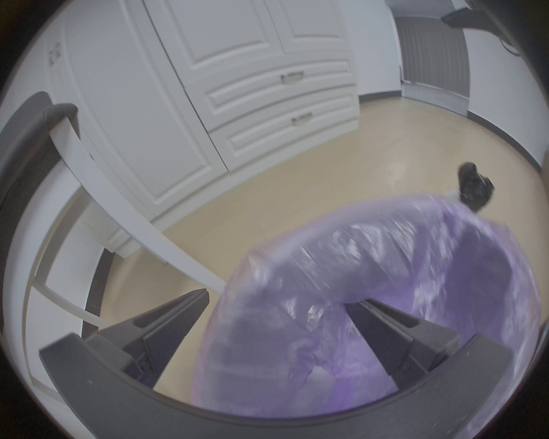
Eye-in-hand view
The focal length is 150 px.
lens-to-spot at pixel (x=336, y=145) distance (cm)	66.1
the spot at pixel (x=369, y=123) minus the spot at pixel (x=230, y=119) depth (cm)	29.4
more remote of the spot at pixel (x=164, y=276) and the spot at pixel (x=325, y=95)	spot at pixel (x=325, y=95)
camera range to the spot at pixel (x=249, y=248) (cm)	41.9
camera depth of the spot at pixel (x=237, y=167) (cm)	61.9
